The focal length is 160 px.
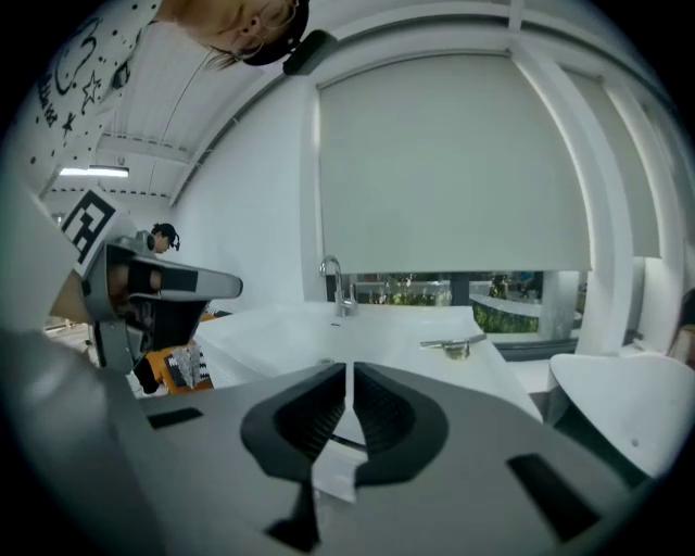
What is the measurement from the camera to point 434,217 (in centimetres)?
68.7

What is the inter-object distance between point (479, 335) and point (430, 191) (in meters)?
0.659

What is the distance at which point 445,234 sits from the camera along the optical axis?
0.675 metres

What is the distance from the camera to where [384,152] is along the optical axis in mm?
744

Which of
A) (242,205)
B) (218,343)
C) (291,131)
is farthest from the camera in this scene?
(242,205)

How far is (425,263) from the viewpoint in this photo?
0.730 m

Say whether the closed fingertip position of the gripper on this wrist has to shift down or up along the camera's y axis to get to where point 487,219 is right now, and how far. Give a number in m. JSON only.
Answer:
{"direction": "up", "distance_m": 0.328}

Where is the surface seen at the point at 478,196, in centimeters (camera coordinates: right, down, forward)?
(59.4, -38.9, 58.5)

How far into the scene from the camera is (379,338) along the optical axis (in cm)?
53.3

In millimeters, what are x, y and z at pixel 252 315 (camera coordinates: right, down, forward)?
(-470, 169, 727)

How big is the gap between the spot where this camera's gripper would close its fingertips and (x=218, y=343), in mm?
472

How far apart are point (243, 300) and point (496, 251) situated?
1600mm

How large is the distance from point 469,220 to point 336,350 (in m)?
0.800

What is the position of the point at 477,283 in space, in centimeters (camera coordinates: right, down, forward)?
(82.1, 2.0, 89.0)

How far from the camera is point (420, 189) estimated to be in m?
0.697

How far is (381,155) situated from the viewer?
2.477 feet

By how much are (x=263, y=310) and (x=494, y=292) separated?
140.8 cm

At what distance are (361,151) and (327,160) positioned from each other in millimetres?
230

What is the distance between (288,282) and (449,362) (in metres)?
0.825

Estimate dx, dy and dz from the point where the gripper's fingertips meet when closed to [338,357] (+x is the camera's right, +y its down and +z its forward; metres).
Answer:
(-0.031, 0.229, 0.462)

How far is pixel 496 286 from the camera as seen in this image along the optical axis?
0.846 meters

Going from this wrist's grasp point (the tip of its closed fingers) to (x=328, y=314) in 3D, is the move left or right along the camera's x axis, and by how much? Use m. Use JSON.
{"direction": "left", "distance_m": 0.082}

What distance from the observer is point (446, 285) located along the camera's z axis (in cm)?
89.6

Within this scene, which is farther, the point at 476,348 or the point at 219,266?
the point at 219,266

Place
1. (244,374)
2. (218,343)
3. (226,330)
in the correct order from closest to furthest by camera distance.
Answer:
(244,374)
(218,343)
(226,330)

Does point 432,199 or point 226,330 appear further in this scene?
point 432,199

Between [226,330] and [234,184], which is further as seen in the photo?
[234,184]
